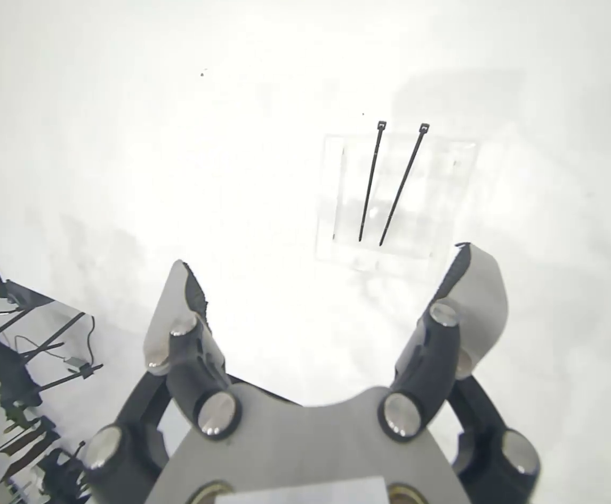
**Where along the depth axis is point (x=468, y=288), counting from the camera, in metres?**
~0.079 metres

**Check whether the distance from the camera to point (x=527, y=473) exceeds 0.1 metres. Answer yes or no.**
no

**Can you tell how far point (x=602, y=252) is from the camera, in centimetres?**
~13.8 centimetres

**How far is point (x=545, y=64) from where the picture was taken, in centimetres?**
~12.5 centimetres

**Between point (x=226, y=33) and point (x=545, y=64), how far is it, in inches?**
~9.2 inches

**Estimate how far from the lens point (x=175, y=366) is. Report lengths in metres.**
~0.076 metres

